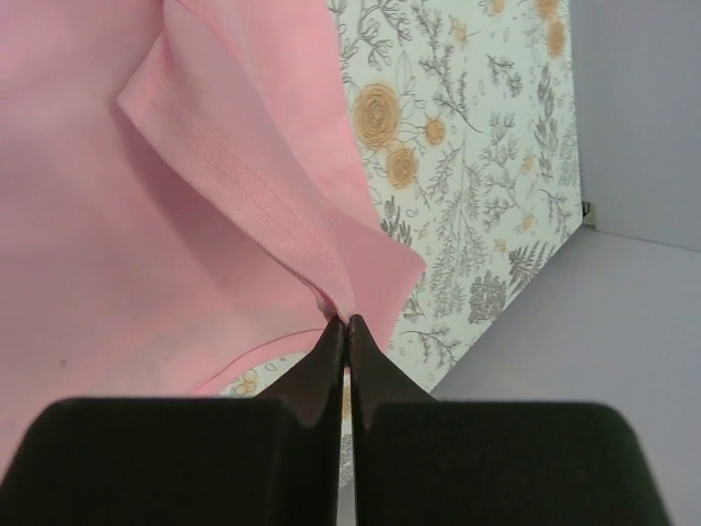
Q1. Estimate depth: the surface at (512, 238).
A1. approx. 40.7 cm

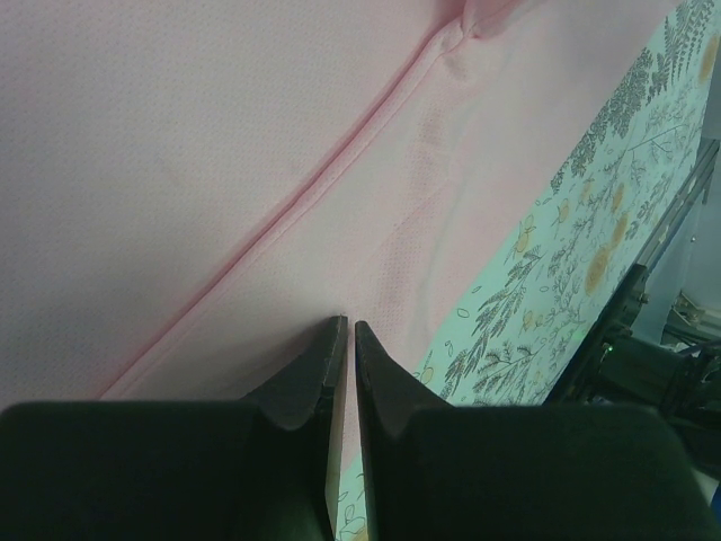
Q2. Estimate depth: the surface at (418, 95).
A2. approx. 14.1 cm

